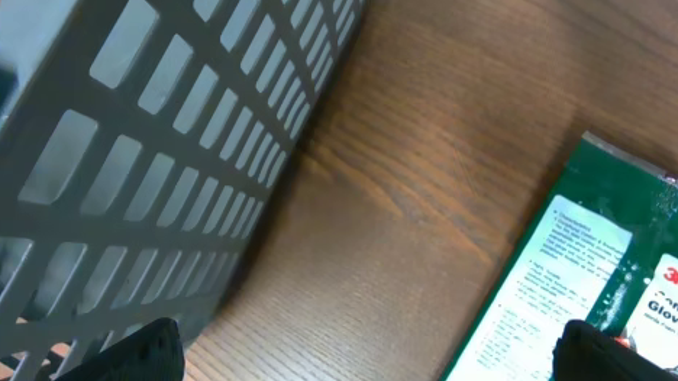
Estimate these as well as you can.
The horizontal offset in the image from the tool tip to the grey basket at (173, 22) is 6 cm to the left.
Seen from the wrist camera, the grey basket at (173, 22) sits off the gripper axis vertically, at 5 cm up.
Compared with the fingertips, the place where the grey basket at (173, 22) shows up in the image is higher.
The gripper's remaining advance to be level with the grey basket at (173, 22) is 9 cm.
